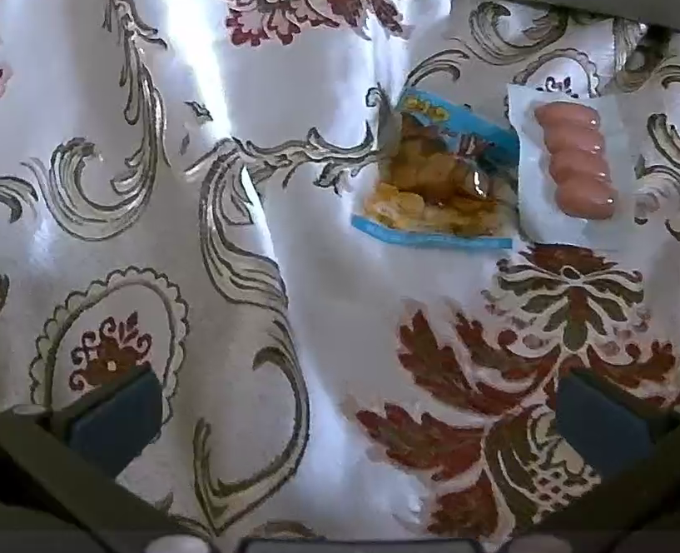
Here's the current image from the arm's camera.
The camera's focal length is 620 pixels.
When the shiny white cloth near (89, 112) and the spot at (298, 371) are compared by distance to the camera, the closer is the spot at (298, 371).
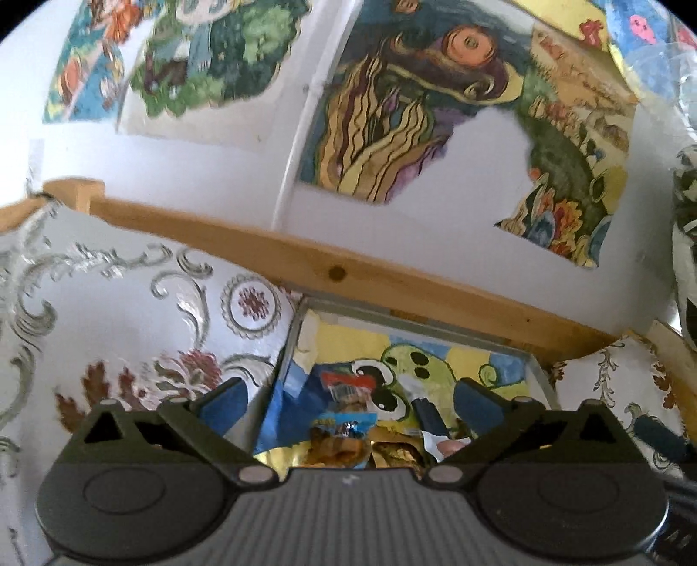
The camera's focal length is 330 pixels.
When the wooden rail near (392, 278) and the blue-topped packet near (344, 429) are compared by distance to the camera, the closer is the blue-topped packet.
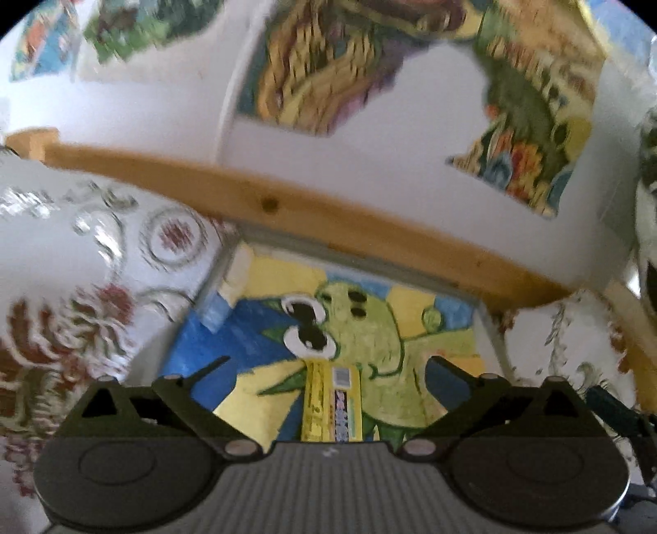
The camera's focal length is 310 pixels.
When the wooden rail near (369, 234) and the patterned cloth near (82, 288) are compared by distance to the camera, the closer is the patterned cloth.
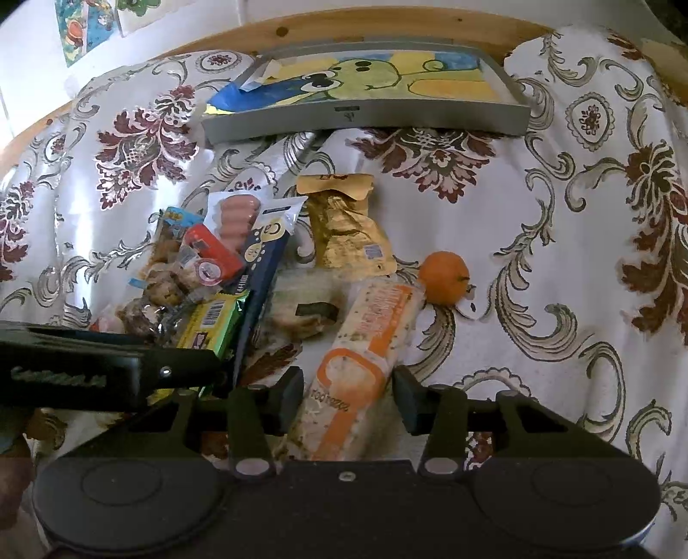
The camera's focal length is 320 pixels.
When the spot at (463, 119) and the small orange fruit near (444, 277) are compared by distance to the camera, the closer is the small orange fruit near (444, 277).
